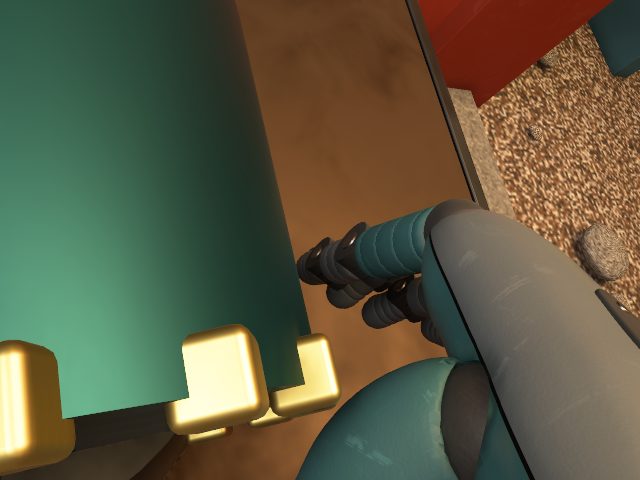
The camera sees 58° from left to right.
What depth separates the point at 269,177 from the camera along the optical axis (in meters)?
0.11

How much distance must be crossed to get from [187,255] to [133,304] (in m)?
0.01

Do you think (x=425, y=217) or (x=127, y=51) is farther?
(x=425, y=217)

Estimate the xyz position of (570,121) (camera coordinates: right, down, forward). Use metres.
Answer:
(0.588, -0.278, 1.341)

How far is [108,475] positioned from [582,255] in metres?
1.19

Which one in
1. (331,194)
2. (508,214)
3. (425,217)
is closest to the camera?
(425,217)

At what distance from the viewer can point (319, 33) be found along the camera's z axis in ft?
1.30

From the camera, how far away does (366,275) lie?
0.18m

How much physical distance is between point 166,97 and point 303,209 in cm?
24.6

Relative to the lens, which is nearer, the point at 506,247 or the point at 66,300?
the point at 66,300

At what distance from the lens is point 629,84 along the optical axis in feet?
5.14

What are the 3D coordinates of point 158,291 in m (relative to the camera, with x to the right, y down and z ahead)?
(-0.020, 0.006, 0.071)

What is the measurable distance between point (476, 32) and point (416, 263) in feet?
2.88

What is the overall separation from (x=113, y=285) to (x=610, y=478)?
65mm

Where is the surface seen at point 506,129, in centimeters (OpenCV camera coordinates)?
(39.2, -23.2, 120.2)

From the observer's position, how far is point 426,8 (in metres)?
1.03

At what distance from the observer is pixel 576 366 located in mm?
85

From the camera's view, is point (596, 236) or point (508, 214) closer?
point (508, 214)

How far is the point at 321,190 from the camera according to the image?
1.125 feet

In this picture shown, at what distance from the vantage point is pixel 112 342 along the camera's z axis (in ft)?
0.21

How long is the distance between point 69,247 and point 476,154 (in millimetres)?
1033

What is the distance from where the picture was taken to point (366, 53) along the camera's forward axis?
412 millimetres

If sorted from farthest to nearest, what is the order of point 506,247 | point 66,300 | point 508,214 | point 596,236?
point 596,236 > point 508,214 > point 506,247 > point 66,300
